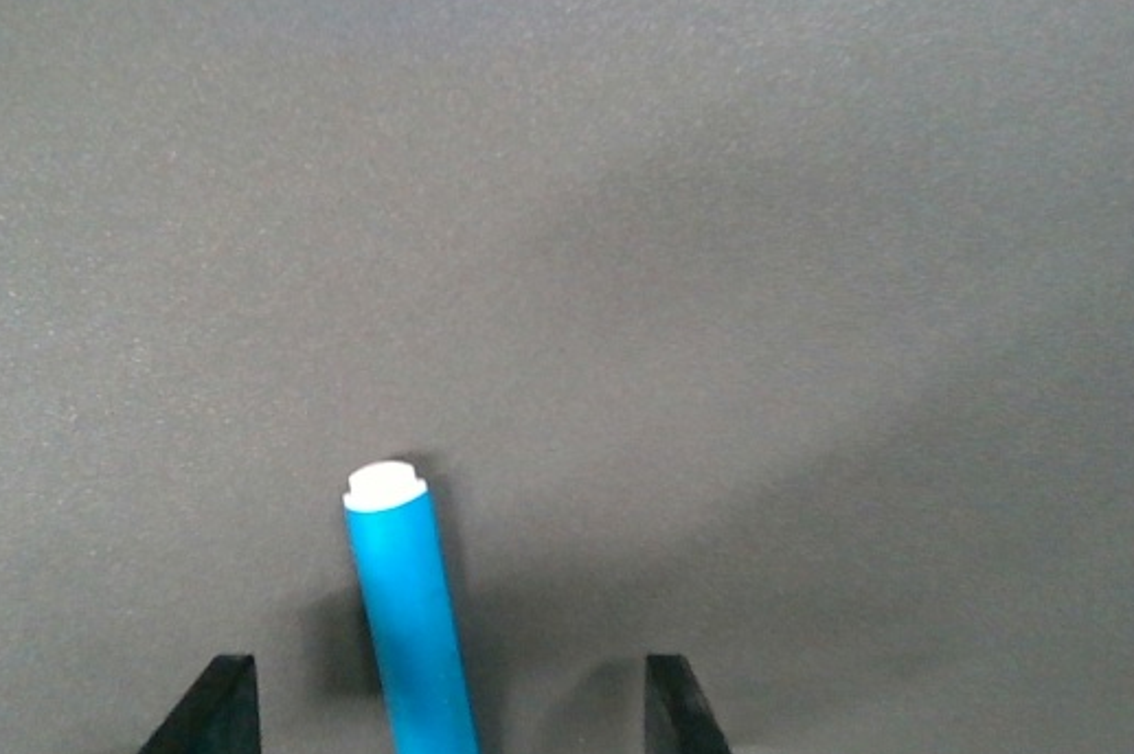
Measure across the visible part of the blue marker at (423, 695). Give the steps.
Actual size: about 1.6 cm
Edge pixels: (384, 703), (468, 687)
Apparent size = sqrt((468 - 384)^2 + (703 - 687)^2) = 86 px
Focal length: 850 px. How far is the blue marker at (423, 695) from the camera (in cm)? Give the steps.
Depth = focal length * actual size / apparent size = 850 * 1.6 / 86 = 15.8 cm
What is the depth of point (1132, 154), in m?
0.151
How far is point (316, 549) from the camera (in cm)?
16.3
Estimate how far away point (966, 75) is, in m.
0.149
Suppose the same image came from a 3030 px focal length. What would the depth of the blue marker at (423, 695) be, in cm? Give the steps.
Depth = focal length * actual size / apparent size = 3030 * 1.6 / 86 = 56.4 cm
